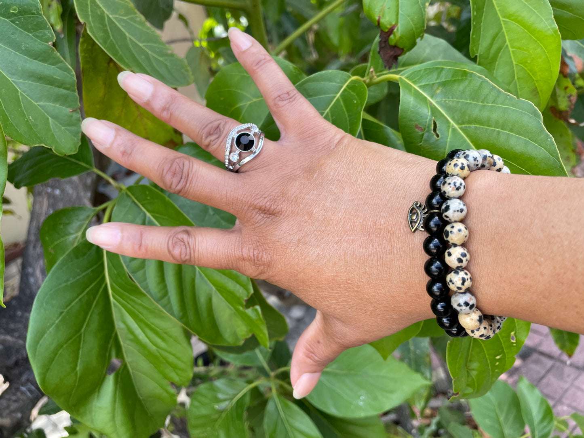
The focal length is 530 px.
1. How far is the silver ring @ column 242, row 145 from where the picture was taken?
about 24.7 centimeters
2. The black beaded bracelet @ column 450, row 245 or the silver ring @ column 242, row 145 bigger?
the black beaded bracelet
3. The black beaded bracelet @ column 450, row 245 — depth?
about 21.1 centimeters
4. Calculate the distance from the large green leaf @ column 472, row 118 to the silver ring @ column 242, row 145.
about 10.7 centimeters
